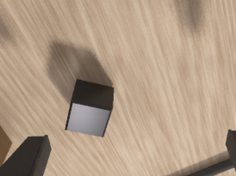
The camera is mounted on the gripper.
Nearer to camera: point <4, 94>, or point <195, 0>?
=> Point <195, 0>.
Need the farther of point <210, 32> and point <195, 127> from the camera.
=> Point <195, 127>.
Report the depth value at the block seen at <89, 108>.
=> 12.8 cm.
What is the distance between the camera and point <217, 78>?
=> 14.0 cm.
